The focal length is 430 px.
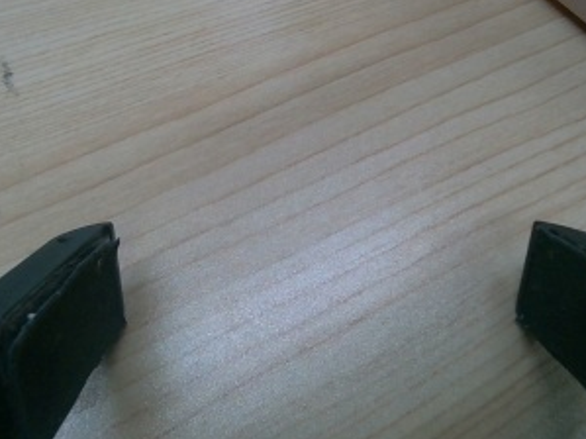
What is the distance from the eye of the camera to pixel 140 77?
13.4 centimetres

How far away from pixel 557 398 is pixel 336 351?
0.051 metres

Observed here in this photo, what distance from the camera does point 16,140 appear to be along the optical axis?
122 millimetres

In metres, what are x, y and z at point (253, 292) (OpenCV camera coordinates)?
(-0.010, 0.018, 0.106)

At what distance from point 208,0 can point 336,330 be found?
4.76 inches

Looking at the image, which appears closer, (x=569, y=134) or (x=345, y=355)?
(x=345, y=355)

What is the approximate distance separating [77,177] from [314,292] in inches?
2.91

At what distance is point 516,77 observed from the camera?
0.139 meters

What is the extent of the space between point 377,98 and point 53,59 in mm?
106

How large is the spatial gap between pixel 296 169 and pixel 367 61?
0.047m

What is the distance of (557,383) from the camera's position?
0.100 m

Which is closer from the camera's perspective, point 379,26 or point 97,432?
point 97,432

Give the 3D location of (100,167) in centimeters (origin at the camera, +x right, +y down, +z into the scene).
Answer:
(-5.5, -1.5, 11.9)

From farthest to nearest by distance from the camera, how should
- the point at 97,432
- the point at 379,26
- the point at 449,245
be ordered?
the point at 379,26 > the point at 449,245 > the point at 97,432

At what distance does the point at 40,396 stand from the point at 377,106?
0.113 meters

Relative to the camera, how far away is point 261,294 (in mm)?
106

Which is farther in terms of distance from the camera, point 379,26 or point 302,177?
point 379,26

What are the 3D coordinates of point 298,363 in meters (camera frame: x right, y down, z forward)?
(0.001, 0.034, 0.100)

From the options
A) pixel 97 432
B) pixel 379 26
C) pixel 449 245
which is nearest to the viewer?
pixel 97 432

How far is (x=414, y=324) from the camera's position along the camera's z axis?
10.5cm

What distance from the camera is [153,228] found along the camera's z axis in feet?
0.369

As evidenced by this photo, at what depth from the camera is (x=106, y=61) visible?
0.445ft

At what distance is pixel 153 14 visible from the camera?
0.145m
